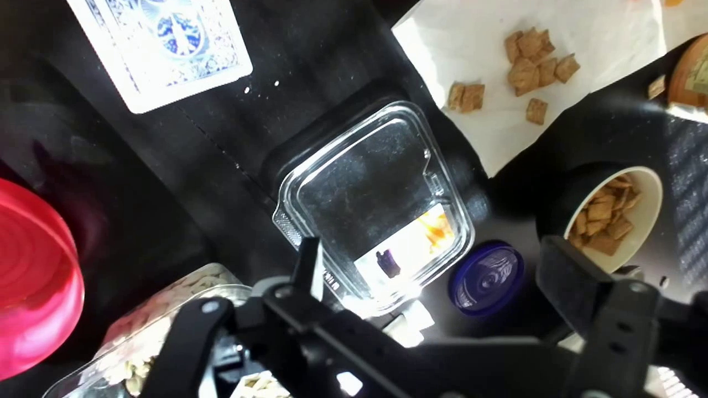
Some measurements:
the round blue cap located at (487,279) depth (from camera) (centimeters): 42.4
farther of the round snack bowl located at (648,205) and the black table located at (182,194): round snack bowl
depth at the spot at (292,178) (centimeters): 28.8
